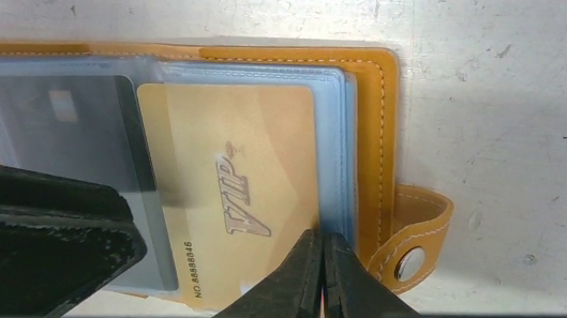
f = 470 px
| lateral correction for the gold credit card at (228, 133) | Left. |
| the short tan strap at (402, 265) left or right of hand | Right. |
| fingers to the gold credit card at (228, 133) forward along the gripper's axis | 2.0 cm. |
